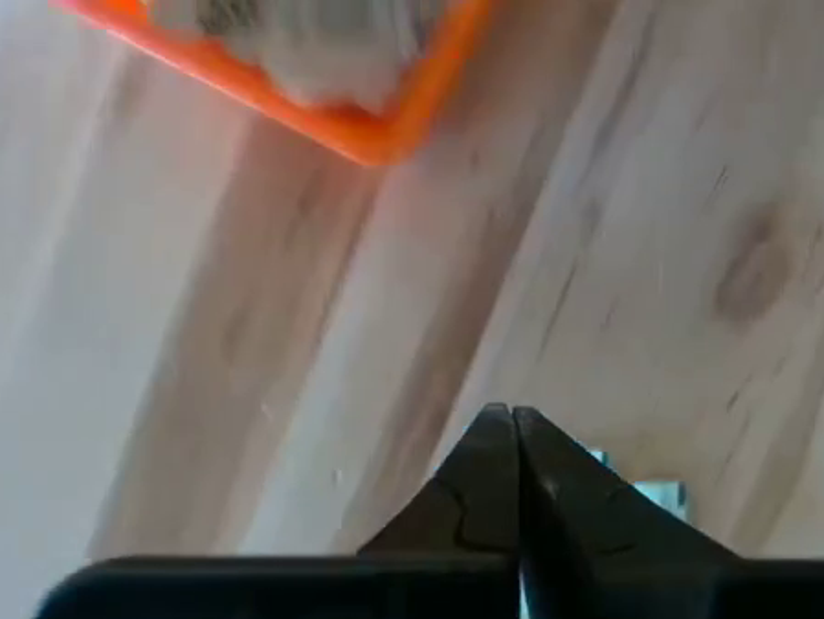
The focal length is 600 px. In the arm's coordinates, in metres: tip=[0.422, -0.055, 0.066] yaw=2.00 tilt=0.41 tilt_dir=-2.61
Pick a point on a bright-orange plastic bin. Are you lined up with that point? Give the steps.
Bright-orange plastic bin: pixel (371, 138)
Spot straight below the gripper: (508, 415)
Offset right in the picture ≈ -0.038 m
Offset up in the picture ≈ 0.077 m
Picture right, in the arm's axes = (cos(yaw), sin(yaw)) = (cos(2.00), sin(2.00)) = (-0.416, 0.909)
Picture up, in the arm's axes = (-sin(yaw), cos(yaw)) = (-0.909, -0.416)
Move = offset right · picture right + offset up · picture up = -0.038 · (-0.416, 0.909) + 0.077 · (-0.909, -0.416) = (-0.054, -0.067) m
New position = tip + move = (0.422, -0.055) + (-0.054, -0.067) = (0.368, -0.122) m
Length of the move = √((-0.054)² + (-0.067)²) = 0.086 m
Lined up (within 0.02 m)? 0.086 ≥ 0.02, so no
